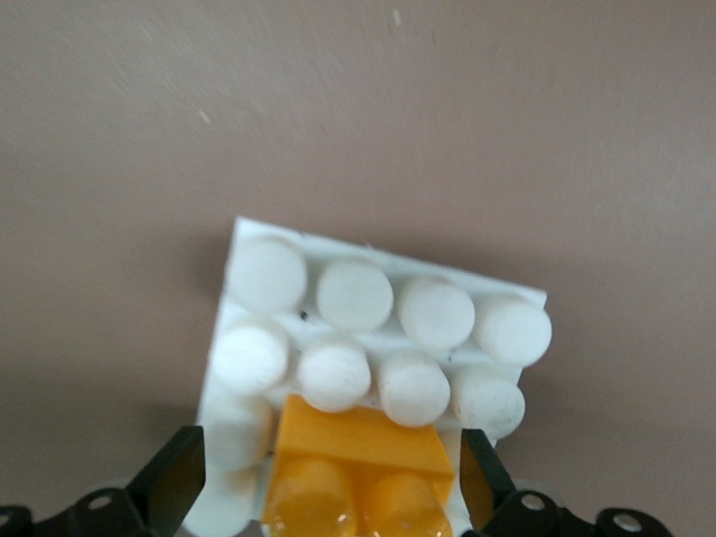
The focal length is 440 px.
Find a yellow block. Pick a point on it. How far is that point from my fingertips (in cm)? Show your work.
Where the fingertips would meet: pixel (334, 437), depth ≈ 16.4 cm
Yellow block: pixel (358, 459), depth ≈ 14.5 cm
Ahead = object depth - fingertip depth = 14.5 - 16.4 = -1.9 cm
Right of the fingertips ≈ 0.9 cm
Down from the fingertips ≈ 0.0 cm
Distance = √(ahead² + right² + down²) = √((-1.9)² + 0.9² + 0.0²) = 2.1 cm
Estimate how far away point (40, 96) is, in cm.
15.4
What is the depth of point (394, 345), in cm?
17.3
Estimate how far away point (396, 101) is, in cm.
16.5
